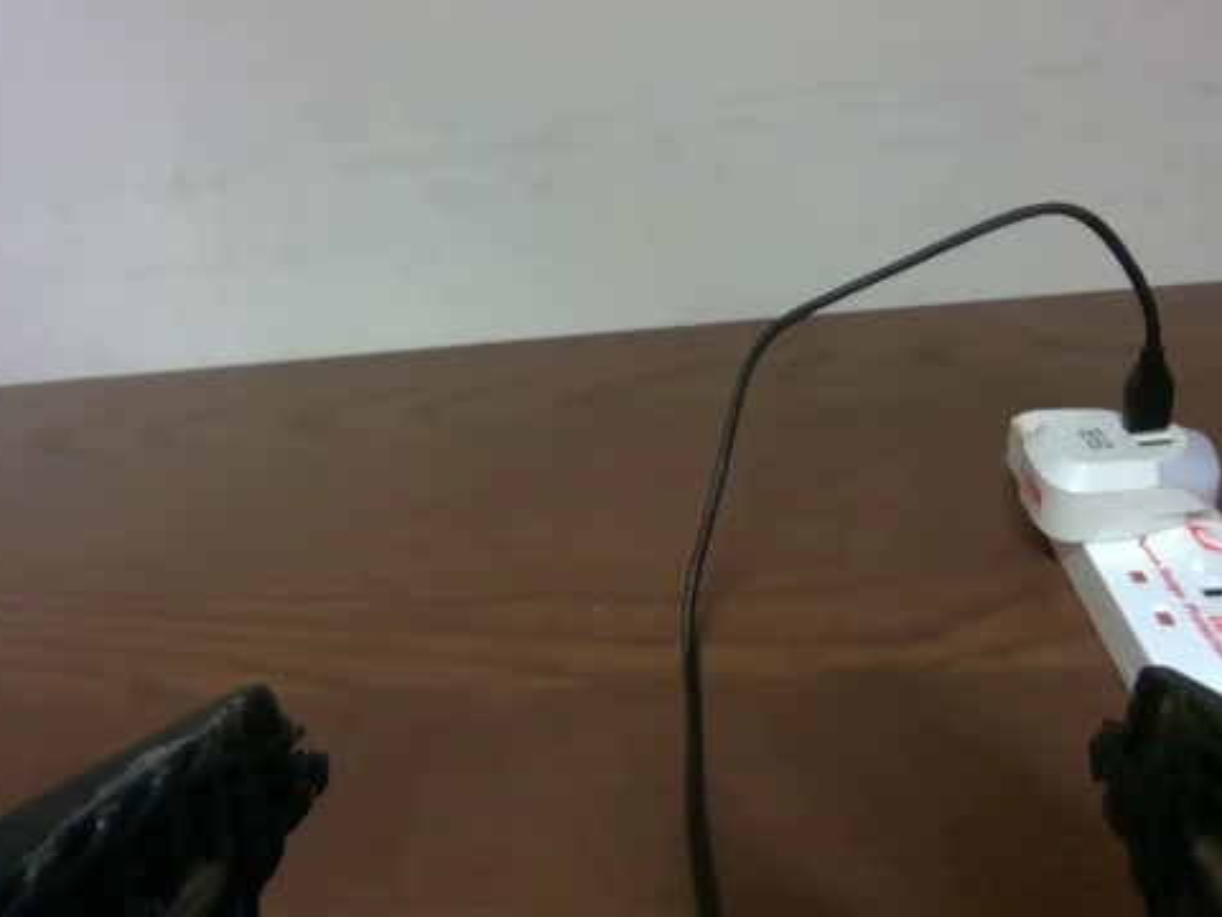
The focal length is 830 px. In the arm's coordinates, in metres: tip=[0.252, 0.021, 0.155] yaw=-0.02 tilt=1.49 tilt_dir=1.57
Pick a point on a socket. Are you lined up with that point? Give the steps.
Socket: at (1205, 612)
Where the gripper would land if it went straight down: below the image
Offset right in the image ≈ 0.163 m
Offset up in the image ≈ 0.159 m
Image right, in the arm's axes = (cos(yaw), sin(yaw)) = (cos(-0.02), sin(-0.02)) = (1.000, -0.020)
Image up, in the arm's axes = (-sin(yaw), cos(yaw)) = (0.020, 1.000)
Move = offset right × image right + offset up × image up = 0.163 × (1.000, -0.020) + 0.159 × (0.020, 1.000) = (0.166, 0.156) m
Goal = tip + move = (0.252, 0.021) + (0.166, 0.156) = (0.418, 0.177) m
Length of the move = √(0.166² + 0.156²) = 0.228 m
Lined up (within 0.02 m)? 0.228 ≥ 0.02, so no
